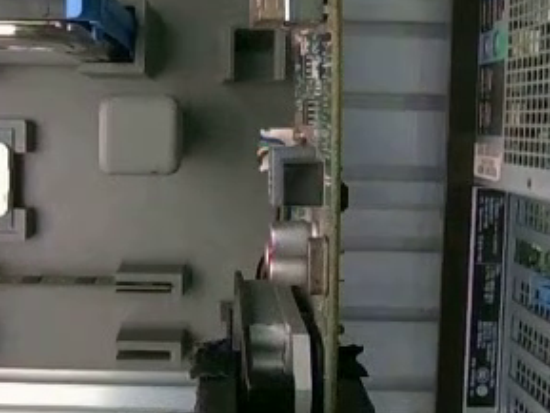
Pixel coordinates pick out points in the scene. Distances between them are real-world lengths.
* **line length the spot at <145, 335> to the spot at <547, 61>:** 242 mm
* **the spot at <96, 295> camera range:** 417 mm
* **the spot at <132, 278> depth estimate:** 393 mm
